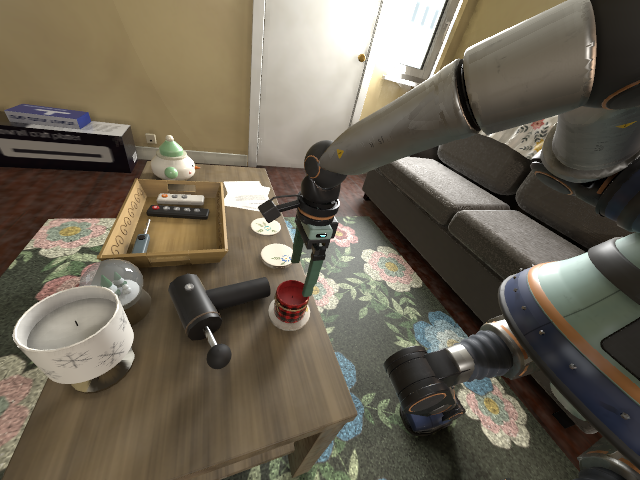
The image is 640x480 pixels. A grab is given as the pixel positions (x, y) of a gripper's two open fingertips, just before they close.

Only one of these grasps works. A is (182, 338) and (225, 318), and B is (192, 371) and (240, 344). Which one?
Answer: A

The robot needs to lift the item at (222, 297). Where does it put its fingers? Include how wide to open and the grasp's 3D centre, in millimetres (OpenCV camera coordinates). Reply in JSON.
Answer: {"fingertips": [[176, 328], [223, 312]], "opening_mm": 82, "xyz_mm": [-223, 150, 466]}

